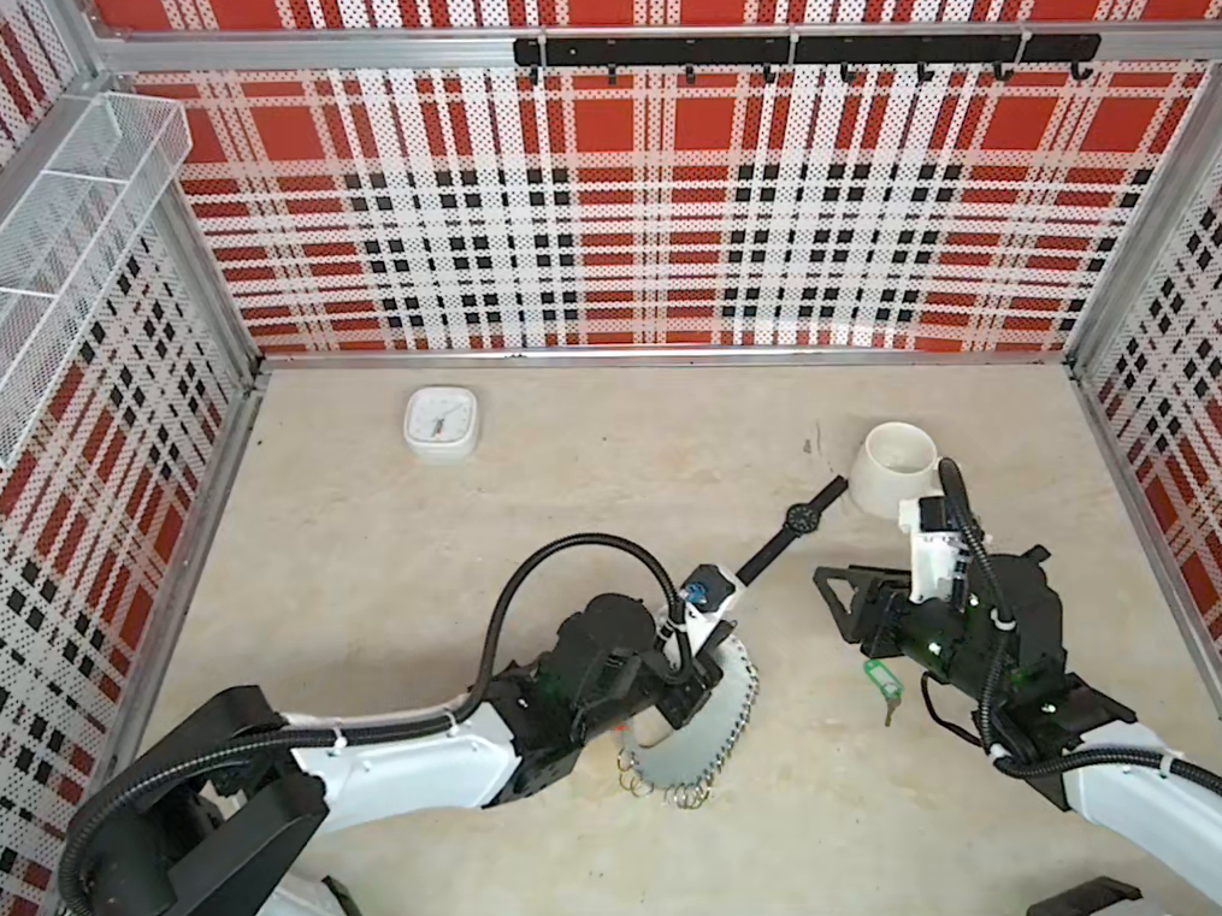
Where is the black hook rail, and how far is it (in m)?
(772, 53), 0.920 m
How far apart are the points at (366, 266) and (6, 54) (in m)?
0.45
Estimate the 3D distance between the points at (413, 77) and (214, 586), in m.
0.62
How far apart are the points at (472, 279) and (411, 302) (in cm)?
9.7
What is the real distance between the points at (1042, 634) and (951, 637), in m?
0.09
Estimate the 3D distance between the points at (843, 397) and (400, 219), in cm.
63.2
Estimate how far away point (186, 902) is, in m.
0.43
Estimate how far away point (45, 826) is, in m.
0.85
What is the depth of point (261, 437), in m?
1.17
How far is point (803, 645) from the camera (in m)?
0.96
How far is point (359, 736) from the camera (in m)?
0.52
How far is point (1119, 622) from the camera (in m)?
0.98
